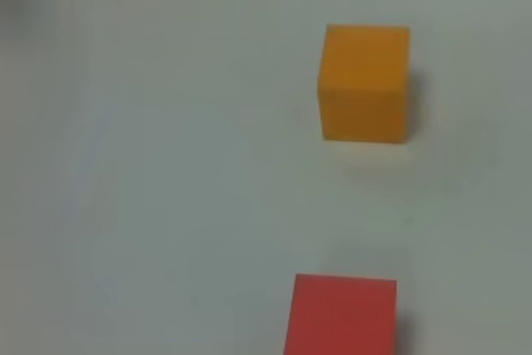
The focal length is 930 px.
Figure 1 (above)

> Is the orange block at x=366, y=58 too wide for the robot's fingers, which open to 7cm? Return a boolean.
false
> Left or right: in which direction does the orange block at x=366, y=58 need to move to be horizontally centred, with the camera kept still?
left
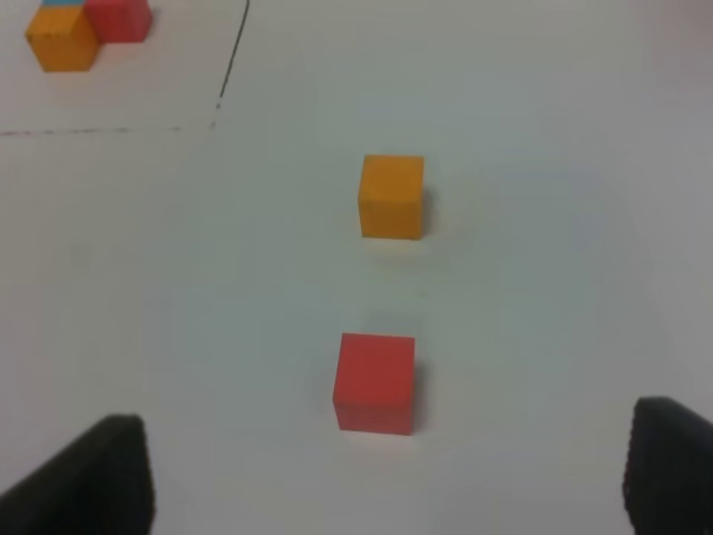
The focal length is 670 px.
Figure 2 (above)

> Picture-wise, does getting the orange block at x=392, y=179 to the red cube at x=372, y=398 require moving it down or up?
down
